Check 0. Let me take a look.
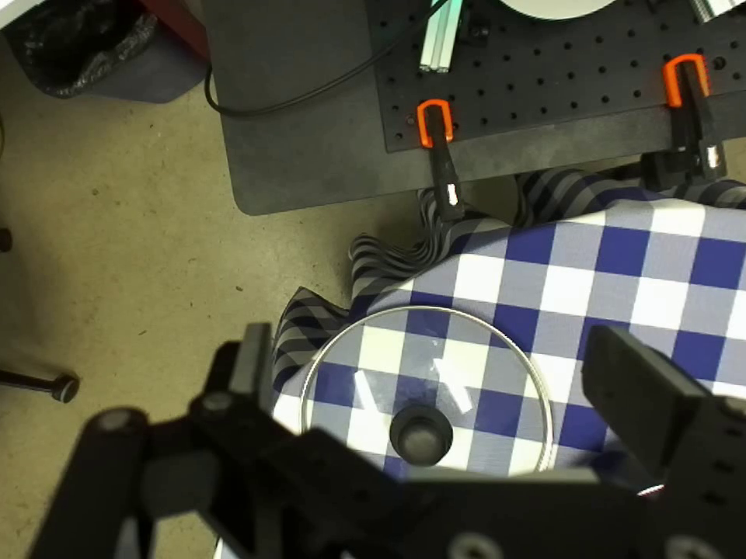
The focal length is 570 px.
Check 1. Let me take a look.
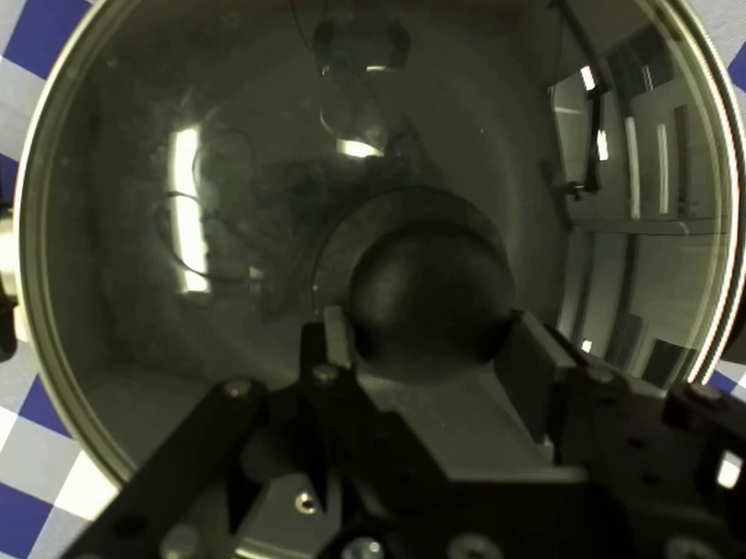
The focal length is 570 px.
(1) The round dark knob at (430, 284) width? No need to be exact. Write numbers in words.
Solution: five centimetres
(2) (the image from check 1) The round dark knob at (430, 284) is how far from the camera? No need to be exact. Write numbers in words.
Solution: fifteen centimetres
